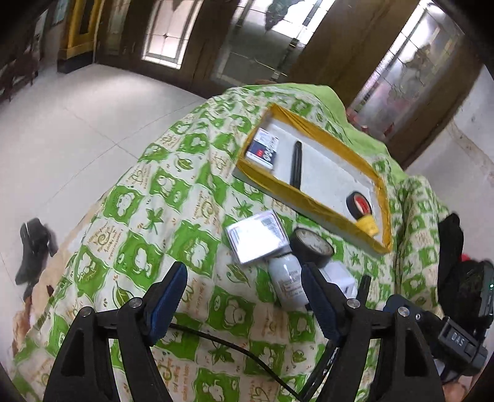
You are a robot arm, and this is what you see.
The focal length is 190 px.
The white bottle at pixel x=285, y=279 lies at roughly 17.4cm from the camera.
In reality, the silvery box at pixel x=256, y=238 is 4.8cm wide.
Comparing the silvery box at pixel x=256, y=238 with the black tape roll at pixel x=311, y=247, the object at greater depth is the black tape roll.
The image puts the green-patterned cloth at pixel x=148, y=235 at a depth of 15.0cm.
